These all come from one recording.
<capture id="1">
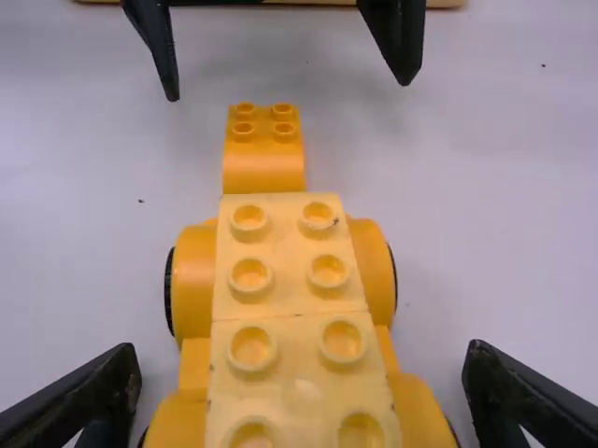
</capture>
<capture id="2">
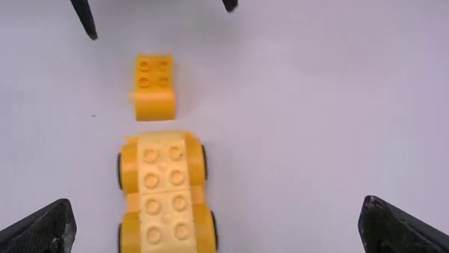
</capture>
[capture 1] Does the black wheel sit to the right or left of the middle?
left

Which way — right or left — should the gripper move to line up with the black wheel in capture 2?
left

